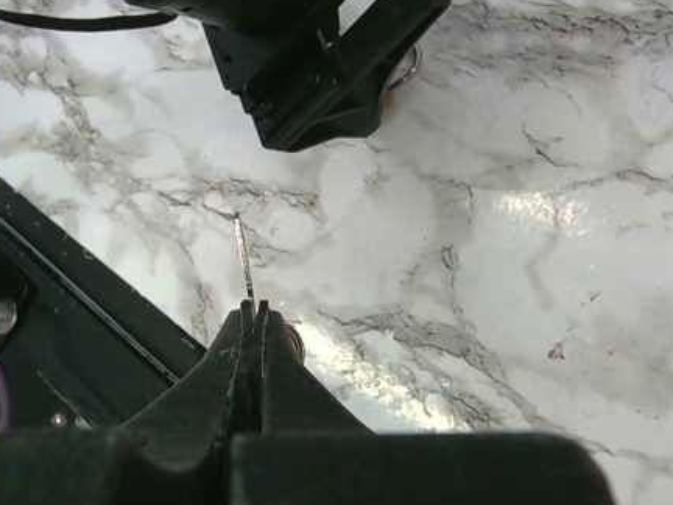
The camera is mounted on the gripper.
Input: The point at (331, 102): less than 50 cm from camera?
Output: yes
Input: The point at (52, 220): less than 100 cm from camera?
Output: yes
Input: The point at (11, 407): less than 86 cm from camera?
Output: yes
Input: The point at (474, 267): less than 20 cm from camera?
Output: no
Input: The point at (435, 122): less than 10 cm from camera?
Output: no
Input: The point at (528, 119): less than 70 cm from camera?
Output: yes
